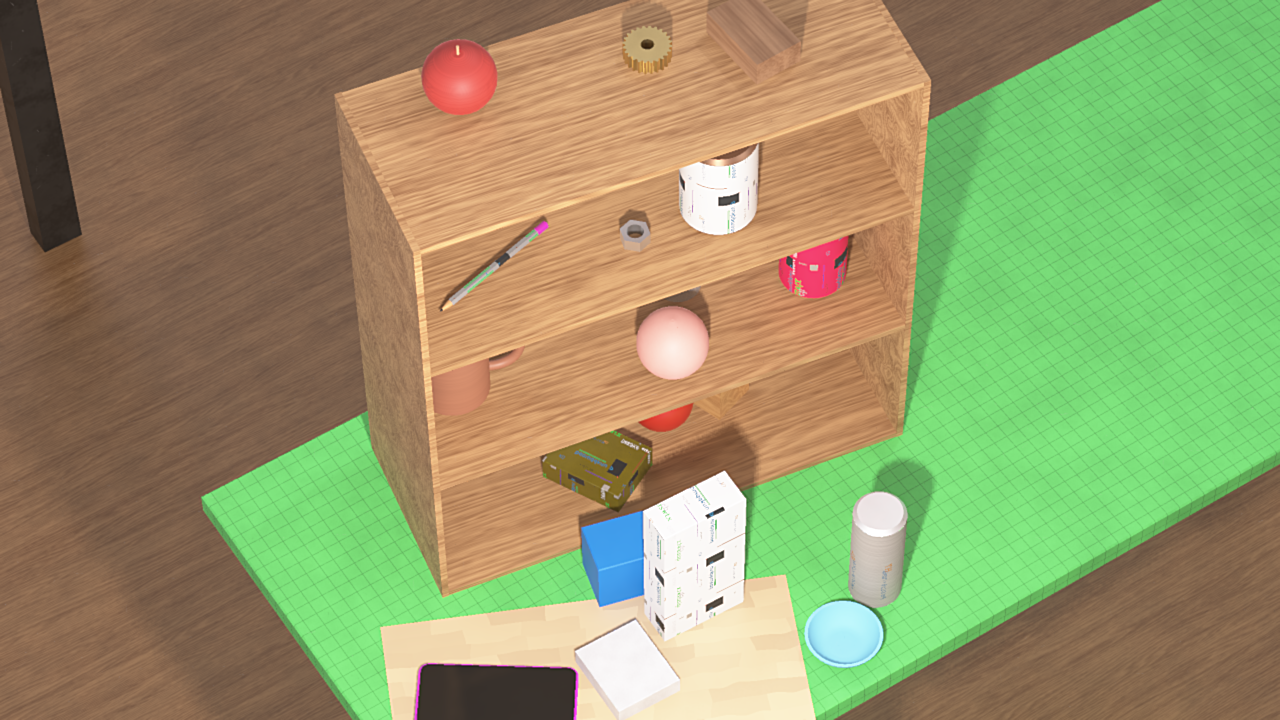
Give me the depth of the box at 600,468.
a. 11.77m b. 8.17m c. 5.67m d. 3.93m
d
Give me the depth of the surface at 380,441.
a. 7.35m b. 3.93m
b
Give me the depth of the block at 753,38.
a. 1.66m b. 3.55m
b
Give me the depth of the gear at 647,50.
a. 3.56m b. 1.90m
a
Give me the depth of the nut at 634,229.
a. 3.68m b. 7.67m c. 33.24m d. 15.96m
a
Give me the depth of the surface at 480,441.
a. 1.22m b. 3.77m c. 2.14m
b
Can you tell how far the surface at 1267,222 is from the camera?
a. 8.43m b. 4.16m c. 17.08m d. 2.06m
b
